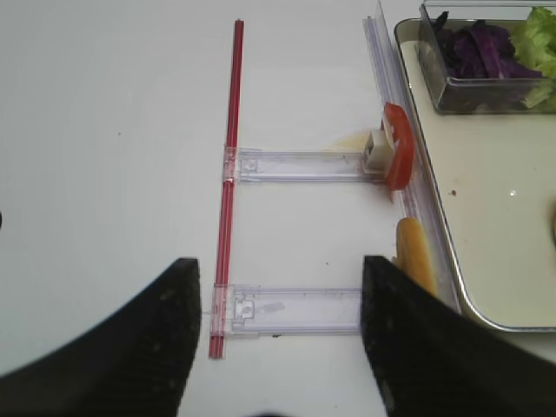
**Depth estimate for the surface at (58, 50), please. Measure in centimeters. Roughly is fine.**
~50 centimeters

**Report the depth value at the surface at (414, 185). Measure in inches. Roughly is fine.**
~16 inches

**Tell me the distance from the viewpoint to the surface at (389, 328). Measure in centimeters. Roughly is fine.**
~10 centimeters

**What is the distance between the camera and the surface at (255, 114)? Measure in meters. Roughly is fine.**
~0.45 meters

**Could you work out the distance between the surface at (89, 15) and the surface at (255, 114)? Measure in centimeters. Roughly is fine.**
~27 centimeters

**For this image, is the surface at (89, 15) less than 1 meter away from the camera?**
Yes

